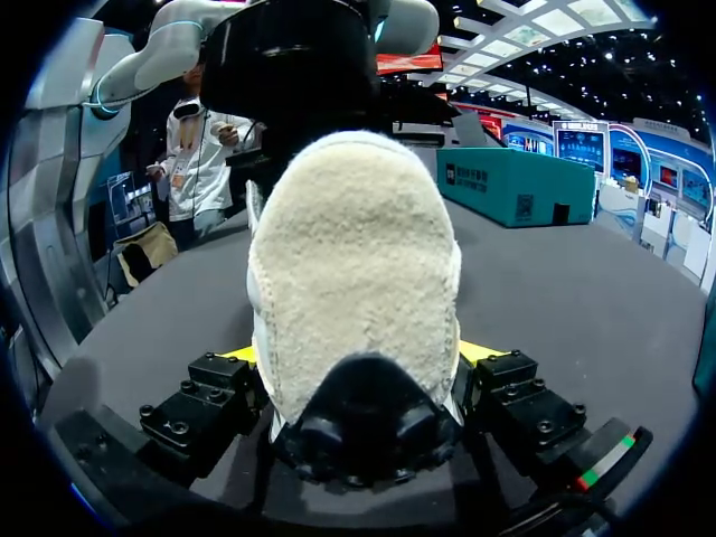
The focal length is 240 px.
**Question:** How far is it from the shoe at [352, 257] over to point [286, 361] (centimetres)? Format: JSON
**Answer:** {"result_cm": 3.5}

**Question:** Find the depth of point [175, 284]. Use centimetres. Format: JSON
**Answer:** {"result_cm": 24.7}

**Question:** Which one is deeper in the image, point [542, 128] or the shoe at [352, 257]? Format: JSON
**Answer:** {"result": "point [542, 128]"}

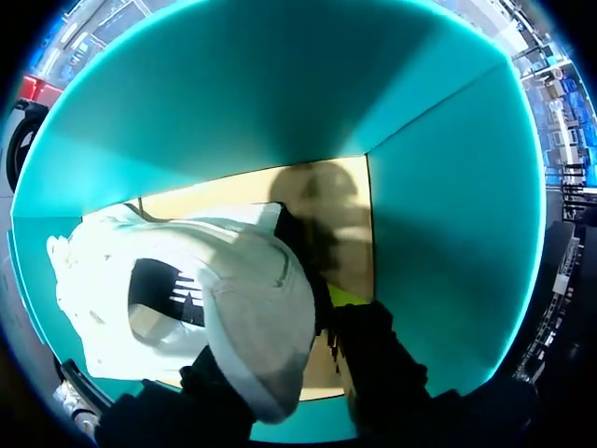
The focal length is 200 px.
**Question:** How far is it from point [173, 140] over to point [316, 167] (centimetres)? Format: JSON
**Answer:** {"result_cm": 10.8}

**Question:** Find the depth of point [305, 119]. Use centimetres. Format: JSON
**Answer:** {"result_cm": 7.3}

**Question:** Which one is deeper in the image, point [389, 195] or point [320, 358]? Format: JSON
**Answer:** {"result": "point [320, 358]"}

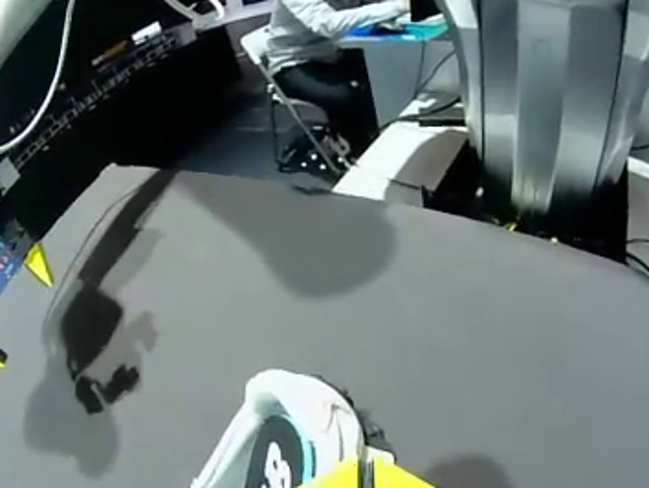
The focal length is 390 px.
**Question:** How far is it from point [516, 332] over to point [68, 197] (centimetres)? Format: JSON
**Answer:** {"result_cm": 225.7}

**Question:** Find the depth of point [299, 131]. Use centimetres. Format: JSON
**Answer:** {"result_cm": 212.1}

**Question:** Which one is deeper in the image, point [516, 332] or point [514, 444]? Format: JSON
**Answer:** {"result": "point [516, 332]"}

